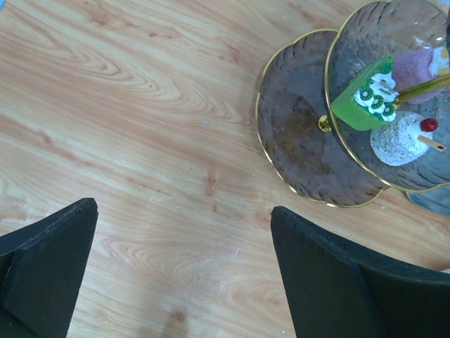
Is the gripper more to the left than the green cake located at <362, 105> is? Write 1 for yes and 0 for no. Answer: 1
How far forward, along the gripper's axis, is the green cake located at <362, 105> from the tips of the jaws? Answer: 0.146 m
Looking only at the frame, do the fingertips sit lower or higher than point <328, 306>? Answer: Higher
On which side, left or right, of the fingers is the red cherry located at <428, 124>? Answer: Right
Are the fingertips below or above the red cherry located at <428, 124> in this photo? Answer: Below
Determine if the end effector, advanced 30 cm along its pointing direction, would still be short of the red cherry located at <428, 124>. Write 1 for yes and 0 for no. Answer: 0
